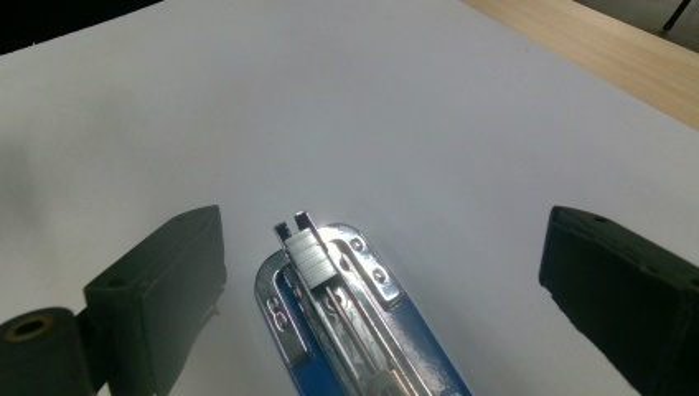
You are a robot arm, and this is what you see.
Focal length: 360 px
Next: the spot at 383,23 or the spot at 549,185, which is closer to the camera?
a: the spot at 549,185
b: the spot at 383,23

a

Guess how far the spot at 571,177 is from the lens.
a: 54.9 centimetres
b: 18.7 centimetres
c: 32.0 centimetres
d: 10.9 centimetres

b

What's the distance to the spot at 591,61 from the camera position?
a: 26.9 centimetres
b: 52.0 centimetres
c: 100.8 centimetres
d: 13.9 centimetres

a

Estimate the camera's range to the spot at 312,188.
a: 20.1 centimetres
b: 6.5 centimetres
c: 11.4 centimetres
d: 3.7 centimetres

a

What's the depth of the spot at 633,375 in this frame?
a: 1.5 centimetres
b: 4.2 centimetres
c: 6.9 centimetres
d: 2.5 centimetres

c

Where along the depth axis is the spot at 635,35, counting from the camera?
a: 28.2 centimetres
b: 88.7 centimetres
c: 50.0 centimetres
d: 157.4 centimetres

a

